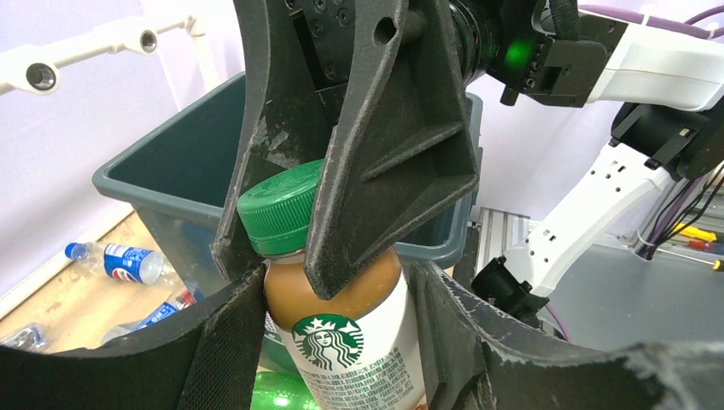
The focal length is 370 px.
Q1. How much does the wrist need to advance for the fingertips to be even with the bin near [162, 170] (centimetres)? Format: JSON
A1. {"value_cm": 19.8}

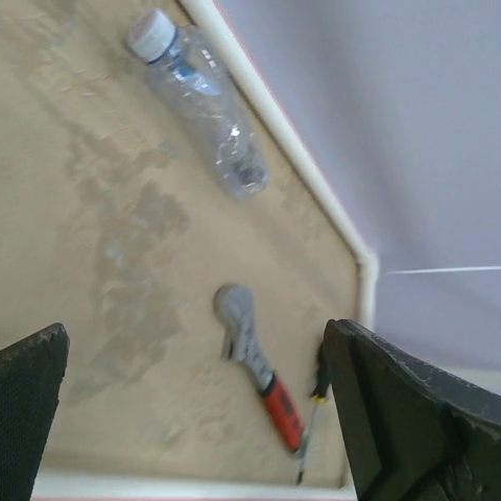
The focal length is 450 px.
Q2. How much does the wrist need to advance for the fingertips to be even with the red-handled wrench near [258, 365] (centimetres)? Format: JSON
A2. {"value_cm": 13.2}

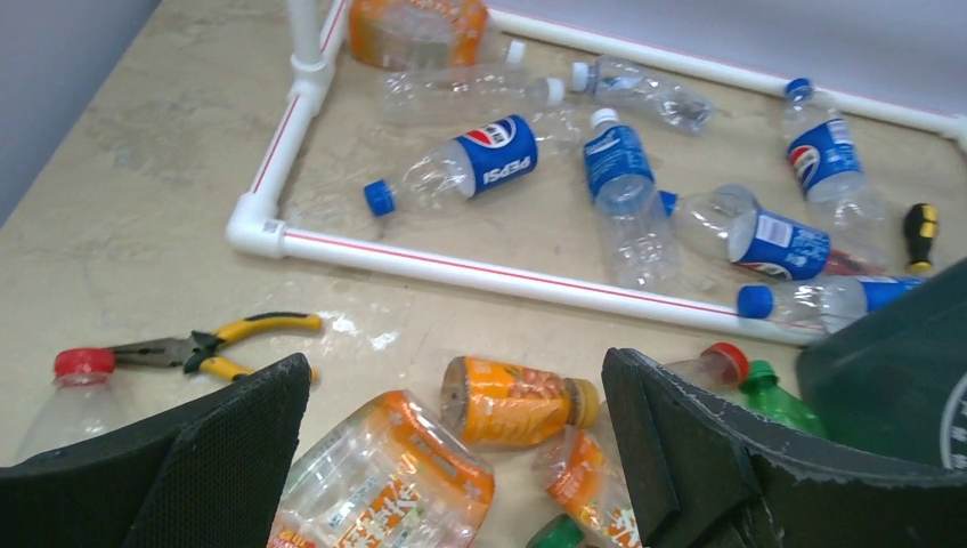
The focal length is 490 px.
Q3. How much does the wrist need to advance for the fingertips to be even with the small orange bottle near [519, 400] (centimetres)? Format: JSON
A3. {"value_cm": 8.8}

